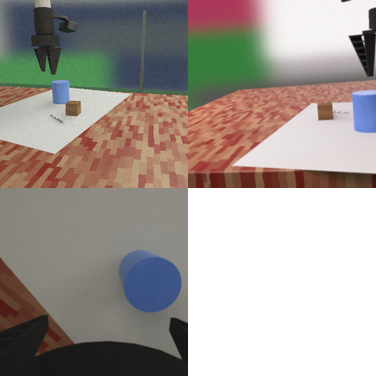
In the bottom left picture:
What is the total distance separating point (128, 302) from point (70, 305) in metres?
0.07

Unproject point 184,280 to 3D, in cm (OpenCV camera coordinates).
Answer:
(11.0, -0.2, 19.9)

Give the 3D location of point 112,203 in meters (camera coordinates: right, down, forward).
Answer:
(0.019, -0.084, 0.182)

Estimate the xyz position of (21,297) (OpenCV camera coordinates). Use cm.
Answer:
(-8.8, 2.0, 21.9)

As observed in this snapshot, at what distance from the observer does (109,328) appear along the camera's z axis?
0.22 m

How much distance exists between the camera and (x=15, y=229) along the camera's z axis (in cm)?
19.7

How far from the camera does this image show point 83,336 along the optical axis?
9.00 inches

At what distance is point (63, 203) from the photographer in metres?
0.19

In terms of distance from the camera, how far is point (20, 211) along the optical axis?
19.1cm

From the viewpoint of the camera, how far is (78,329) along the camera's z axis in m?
0.23

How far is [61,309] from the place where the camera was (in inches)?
8.65

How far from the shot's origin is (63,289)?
0.21m

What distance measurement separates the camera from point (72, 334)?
229 millimetres

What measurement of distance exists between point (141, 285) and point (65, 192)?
0.413ft
